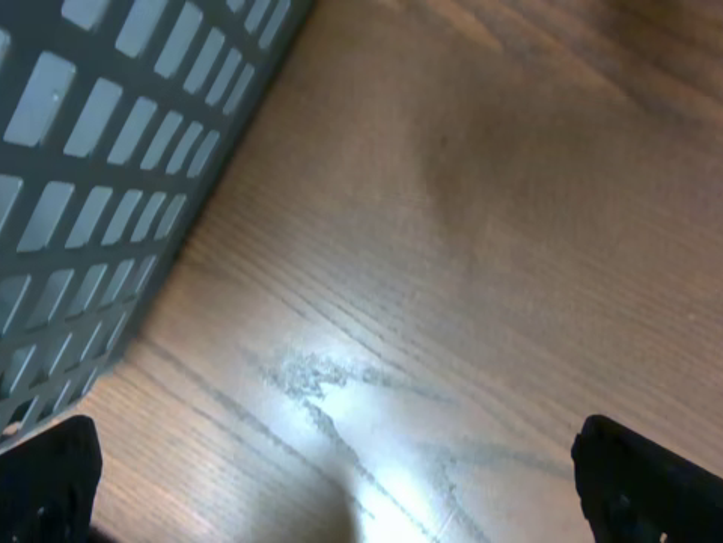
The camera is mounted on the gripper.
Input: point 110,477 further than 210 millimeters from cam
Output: yes
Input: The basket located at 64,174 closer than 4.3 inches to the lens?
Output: no
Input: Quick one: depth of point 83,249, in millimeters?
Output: 185 millimeters
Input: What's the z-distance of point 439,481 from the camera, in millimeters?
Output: 284 millimeters
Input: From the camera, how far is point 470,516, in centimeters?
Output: 28.2 centimeters
